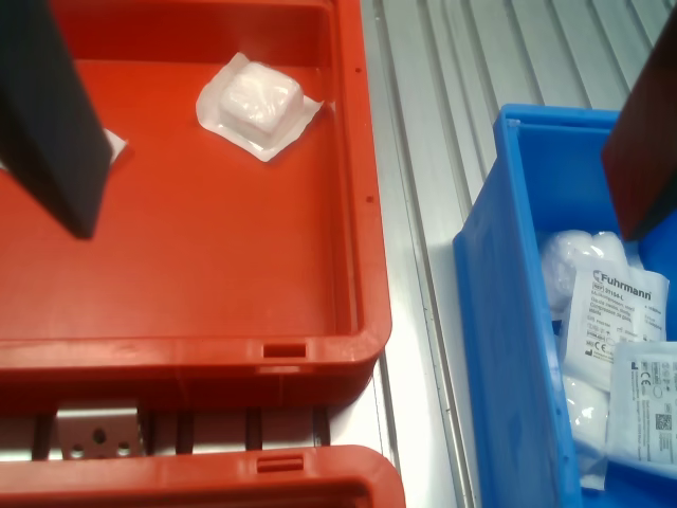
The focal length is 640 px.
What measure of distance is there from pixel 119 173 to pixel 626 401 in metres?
0.359

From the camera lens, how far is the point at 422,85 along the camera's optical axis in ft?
1.747

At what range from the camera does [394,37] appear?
21.87 inches

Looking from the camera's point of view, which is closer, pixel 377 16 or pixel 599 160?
pixel 599 160

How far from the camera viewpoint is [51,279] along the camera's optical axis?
16.25 inches

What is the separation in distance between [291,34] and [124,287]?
9.02 inches

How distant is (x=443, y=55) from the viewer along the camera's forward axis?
1.809 ft

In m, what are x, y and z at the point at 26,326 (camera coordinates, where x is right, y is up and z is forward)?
(-0.190, -0.048, 0.396)

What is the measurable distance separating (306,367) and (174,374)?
0.218 ft

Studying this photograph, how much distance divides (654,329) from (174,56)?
394mm

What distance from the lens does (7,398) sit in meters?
0.344

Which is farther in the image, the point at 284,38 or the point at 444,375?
the point at 284,38

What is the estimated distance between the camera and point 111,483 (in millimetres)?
284

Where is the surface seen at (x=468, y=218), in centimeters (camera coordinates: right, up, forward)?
(8.7, 1.9, 43.3)

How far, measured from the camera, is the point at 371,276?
351mm

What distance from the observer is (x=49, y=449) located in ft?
1.206

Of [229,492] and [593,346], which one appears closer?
[229,492]

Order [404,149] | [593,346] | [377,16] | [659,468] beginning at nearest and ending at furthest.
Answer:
[659,468] < [593,346] < [404,149] < [377,16]

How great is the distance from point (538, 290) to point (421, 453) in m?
0.138

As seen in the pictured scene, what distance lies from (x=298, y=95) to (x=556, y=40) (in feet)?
0.823

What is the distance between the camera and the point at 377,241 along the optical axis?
0.362 meters

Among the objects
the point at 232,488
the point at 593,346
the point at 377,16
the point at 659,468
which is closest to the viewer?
the point at 232,488

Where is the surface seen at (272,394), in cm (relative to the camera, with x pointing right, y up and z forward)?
(-3.7, -8.3, 36.4)
